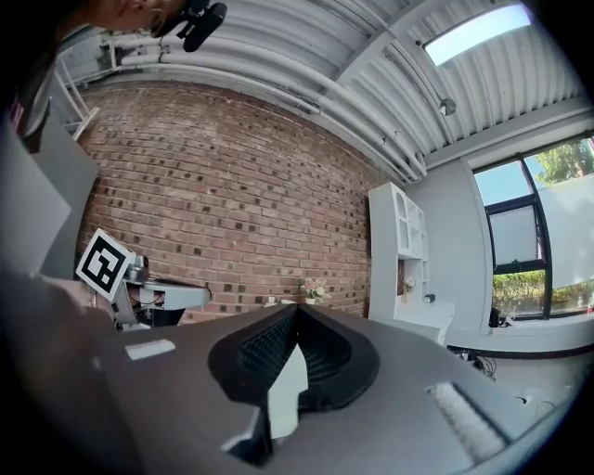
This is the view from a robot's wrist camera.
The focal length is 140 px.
Please report the distance between the lens and the surface at (218, 287). Measure in cm. 65.8
Is the surface at (247, 325) or the surface at (369, 113) the nearer one? surface at (247, 325)
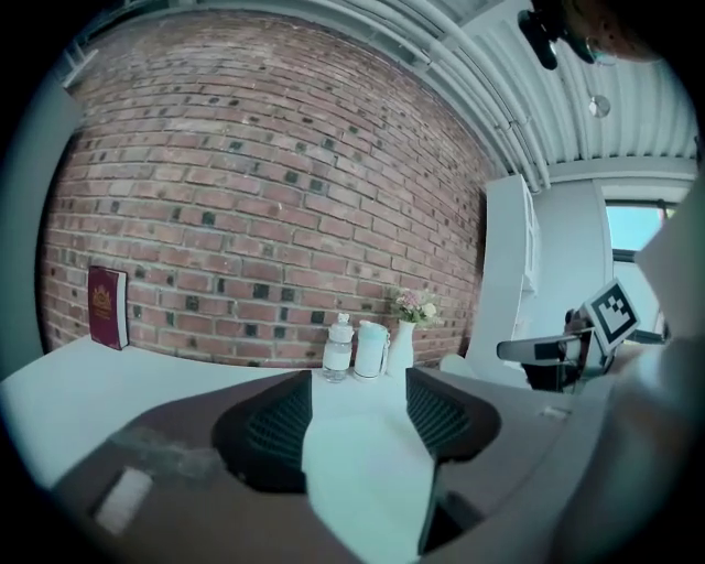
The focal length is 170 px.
Please report the distance between the lens and the surface at (426, 399). Measure in cm. 6.8
Is the surface at (393, 383) or the surface at (485, 325) the nearer one? surface at (393, 383)
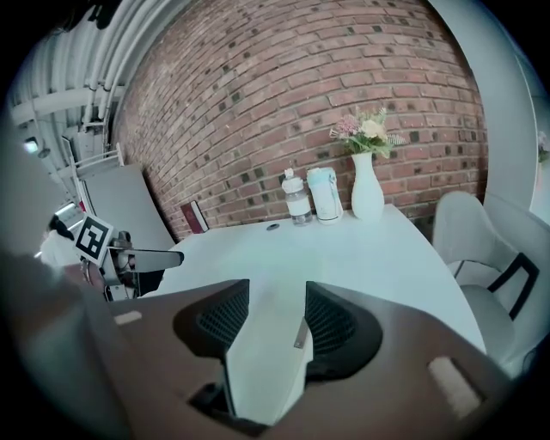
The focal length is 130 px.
Please report the distance between the lens and the surface at (259, 212). Measure in cm. 63.6
Is the surface at (265, 171) or the surface at (245, 217) the nearer one? surface at (265, 171)
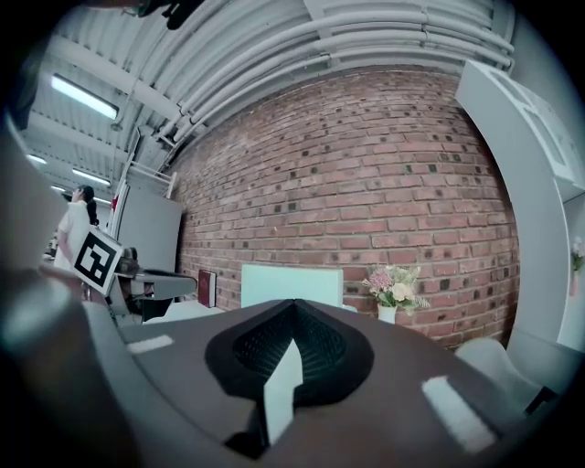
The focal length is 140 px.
Please report the distance between the lens and the surface at (212, 180). Measure in cm. 100.1
Is the surface at (418, 216) or the surface at (393, 157) the nearer one? surface at (418, 216)
